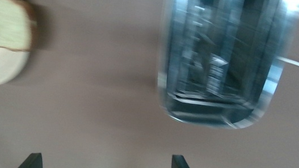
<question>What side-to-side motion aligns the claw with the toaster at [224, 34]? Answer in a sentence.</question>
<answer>The left/right gap between the gripper fingers and the toaster at [224, 34] measures 14.5 cm right.</answer>
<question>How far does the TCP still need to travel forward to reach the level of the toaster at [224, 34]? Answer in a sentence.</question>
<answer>Counting only the direction the gripper points, the toaster at [224, 34] is ahead of the jaw tips by 13.5 cm.</answer>
